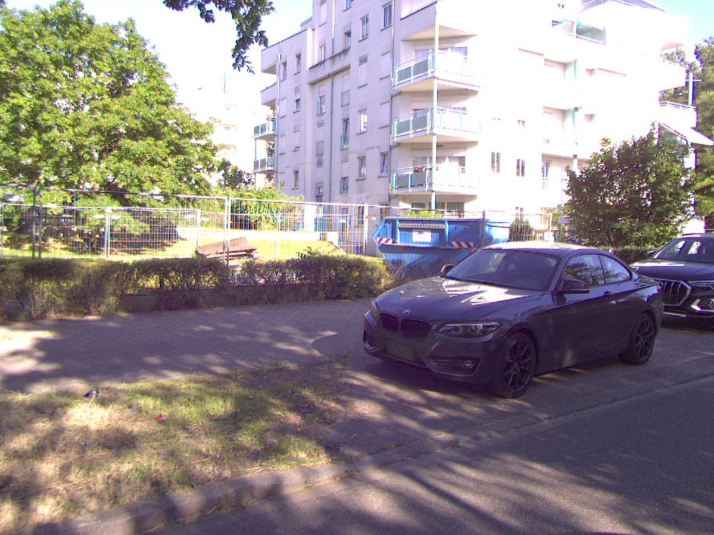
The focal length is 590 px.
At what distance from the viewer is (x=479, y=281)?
21.9 feet

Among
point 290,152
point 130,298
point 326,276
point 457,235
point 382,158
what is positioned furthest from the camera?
point 290,152

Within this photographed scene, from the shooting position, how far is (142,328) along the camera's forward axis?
25.8 ft

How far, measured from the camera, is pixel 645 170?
865 inches

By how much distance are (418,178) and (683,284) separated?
20730 mm

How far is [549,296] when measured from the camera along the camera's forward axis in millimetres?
6318

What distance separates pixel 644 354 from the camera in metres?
8.00

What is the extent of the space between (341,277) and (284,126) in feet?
111

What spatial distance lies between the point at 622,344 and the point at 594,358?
0.36 meters

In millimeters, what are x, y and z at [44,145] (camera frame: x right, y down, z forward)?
(-12548, -4690, 22289)

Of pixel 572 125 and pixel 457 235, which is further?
pixel 572 125

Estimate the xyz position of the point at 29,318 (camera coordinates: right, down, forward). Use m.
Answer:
(-4.77, 0.72, 8.18)

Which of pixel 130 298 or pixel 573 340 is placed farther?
pixel 130 298

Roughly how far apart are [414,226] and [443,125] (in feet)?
45.2

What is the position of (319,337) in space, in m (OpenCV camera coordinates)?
(-0.52, 0.92, 8.02)

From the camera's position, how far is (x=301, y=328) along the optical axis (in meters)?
8.49

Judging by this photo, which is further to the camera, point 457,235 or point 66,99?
point 66,99

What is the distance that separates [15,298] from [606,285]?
819cm

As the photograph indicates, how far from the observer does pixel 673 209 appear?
22174mm

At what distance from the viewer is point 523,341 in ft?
20.0

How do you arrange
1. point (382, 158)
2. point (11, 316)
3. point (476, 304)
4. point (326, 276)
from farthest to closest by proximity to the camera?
1. point (382, 158)
2. point (326, 276)
3. point (11, 316)
4. point (476, 304)

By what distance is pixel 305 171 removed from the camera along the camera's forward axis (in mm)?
41907

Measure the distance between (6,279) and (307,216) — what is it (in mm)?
30797
